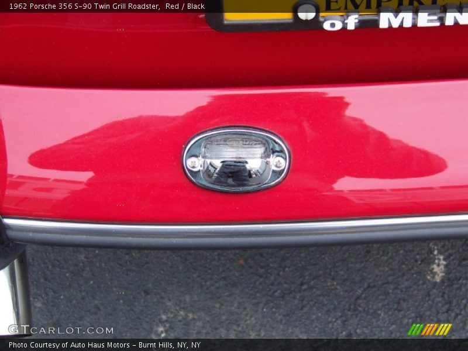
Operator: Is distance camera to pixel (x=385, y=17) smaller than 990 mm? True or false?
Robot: True
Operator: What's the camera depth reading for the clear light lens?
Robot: Approx. 626 mm
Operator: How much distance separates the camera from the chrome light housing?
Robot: Approx. 625 mm
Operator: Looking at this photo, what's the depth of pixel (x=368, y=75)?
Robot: Approx. 627 mm
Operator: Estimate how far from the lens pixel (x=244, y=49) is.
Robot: Approx. 616 mm
